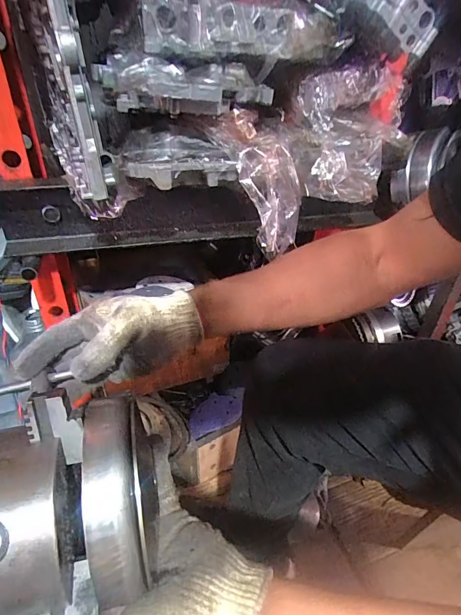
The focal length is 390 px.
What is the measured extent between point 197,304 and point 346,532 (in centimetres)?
63.0

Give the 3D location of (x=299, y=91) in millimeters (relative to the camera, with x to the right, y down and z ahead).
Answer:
(93, -290, 520)

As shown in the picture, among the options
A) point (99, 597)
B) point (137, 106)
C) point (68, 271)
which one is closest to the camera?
point (99, 597)

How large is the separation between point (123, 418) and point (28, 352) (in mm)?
127

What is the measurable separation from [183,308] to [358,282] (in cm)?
19.0

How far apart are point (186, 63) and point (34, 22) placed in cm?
17.1

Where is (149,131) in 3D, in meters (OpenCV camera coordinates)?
(-0.099, -0.214, 0.471)

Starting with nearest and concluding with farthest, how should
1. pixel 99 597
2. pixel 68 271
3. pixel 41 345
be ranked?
1. pixel 99 597
2. pixel 41 345
3. pixel 68 271

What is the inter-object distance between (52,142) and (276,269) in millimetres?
454

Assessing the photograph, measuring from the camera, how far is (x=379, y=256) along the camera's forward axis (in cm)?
40.6

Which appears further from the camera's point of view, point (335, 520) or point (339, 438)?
point (335, 520)

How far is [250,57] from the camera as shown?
0.45m

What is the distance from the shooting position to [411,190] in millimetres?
678

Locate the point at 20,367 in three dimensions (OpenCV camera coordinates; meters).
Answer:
(-0.187, 0.054, 0.345)

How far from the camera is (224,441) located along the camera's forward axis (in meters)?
0.78

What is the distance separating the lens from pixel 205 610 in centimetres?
25.6

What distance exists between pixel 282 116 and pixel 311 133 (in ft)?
0.16

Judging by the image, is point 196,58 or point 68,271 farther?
point 68,271

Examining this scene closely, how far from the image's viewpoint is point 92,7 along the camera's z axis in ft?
1.52

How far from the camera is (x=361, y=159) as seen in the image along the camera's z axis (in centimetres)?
56.9

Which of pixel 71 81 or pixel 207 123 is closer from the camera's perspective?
pixel 71 81

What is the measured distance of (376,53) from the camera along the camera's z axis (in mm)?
529

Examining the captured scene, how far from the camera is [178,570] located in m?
0.28
